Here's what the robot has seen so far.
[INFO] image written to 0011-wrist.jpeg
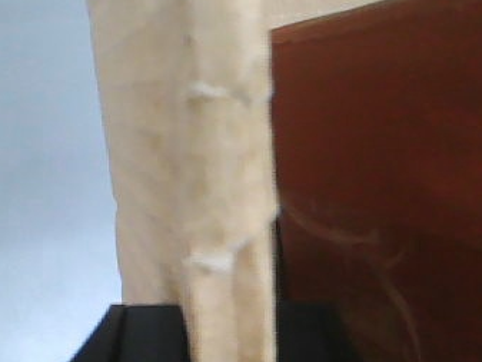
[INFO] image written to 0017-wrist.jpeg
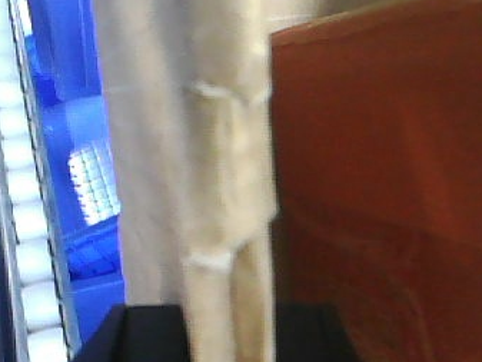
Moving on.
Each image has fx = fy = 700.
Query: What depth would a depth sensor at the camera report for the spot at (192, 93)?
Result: Around 3.3 inches.
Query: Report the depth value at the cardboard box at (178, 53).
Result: Looks like 3.4 inches.
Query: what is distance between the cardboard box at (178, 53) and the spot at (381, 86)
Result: About 3.0 inches.
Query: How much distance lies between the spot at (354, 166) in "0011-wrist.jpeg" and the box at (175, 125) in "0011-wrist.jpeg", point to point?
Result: roughly 4.6 inches
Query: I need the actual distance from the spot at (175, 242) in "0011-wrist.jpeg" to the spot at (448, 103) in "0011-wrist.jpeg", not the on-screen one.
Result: I'd say 3.2 inches.
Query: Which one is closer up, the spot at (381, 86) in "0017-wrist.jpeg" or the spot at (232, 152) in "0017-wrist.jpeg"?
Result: The spot at (232, 152) in "0017-wrist.jpeg", by the look of it.
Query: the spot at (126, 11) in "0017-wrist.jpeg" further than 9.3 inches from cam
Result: No.
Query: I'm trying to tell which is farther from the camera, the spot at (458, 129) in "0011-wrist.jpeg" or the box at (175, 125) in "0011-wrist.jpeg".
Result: It's the spot at (458, 129) in "0011-wrist.jpeg".
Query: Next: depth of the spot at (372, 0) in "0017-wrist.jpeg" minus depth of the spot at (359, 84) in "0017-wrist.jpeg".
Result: Approximately 5.0 inches.
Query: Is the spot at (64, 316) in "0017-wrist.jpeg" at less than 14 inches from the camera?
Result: No.
